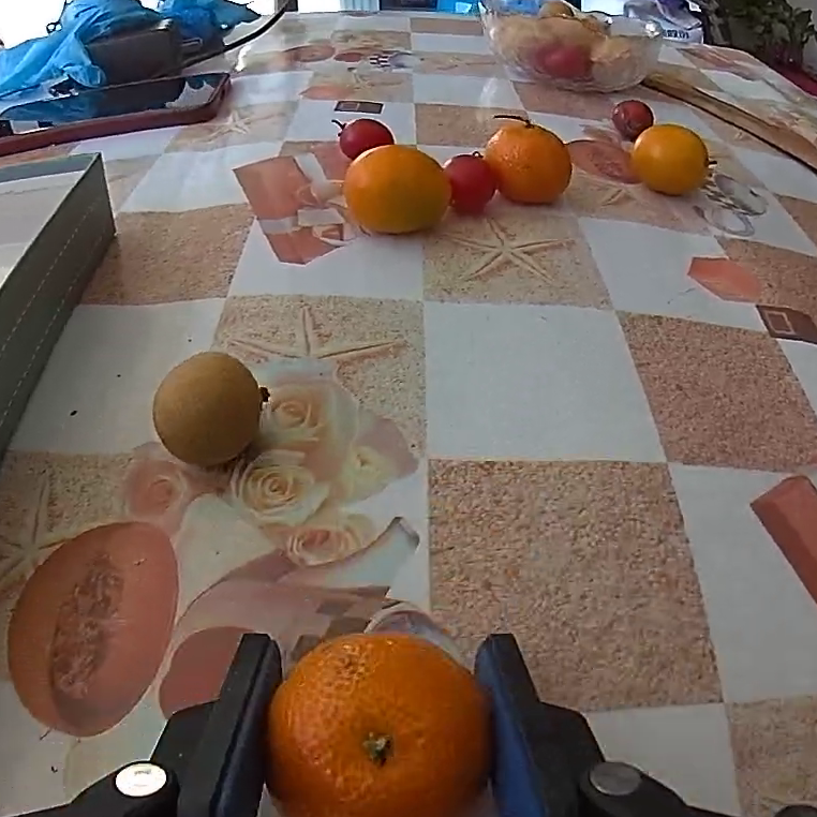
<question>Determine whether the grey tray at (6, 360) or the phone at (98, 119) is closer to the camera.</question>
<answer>The grey tray</answer>
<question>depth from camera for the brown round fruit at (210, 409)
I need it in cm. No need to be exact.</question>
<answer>15 centimeters</answer>
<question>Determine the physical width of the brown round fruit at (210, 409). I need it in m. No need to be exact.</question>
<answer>0.03 meters</answer>
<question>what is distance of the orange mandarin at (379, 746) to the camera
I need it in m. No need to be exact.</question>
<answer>0.09 meters</answer>
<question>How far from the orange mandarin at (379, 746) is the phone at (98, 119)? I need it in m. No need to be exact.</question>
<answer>0.37 meters</answer>
